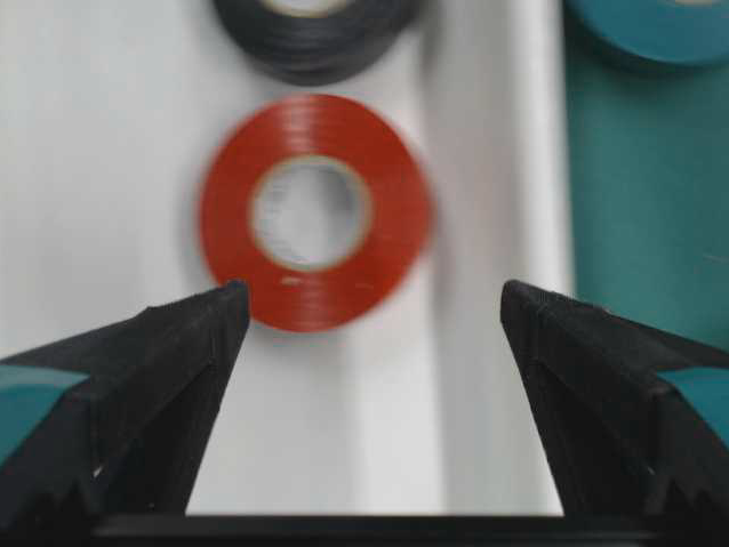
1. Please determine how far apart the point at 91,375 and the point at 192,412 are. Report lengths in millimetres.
38 millimetres
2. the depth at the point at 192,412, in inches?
5.4 inches
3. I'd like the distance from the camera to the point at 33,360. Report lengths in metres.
0.108 metres
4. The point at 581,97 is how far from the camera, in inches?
9.1 inches
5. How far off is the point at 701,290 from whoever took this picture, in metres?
0.224 metres
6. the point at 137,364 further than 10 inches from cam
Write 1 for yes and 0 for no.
0
